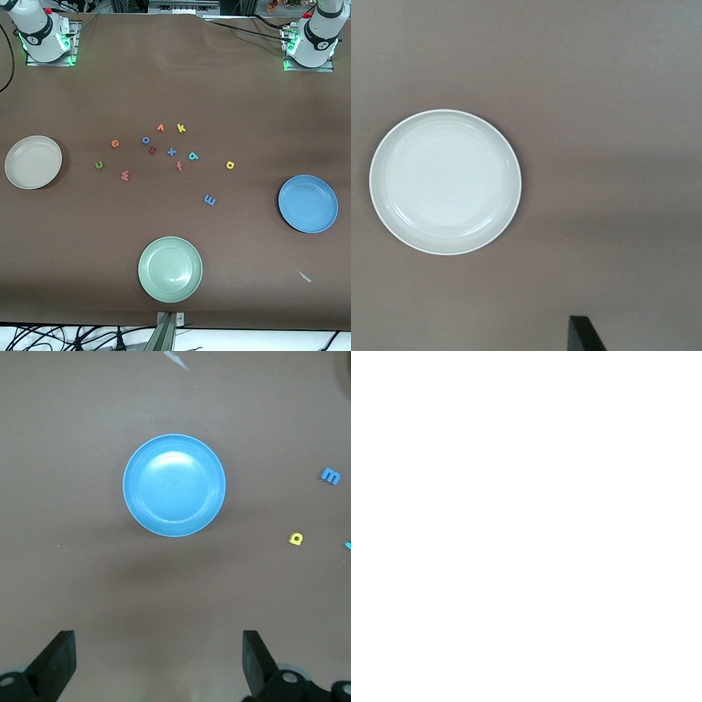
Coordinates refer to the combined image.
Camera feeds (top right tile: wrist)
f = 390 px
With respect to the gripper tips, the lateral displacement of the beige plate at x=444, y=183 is 4 cm left.
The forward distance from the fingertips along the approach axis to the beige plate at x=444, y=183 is 37 cm.
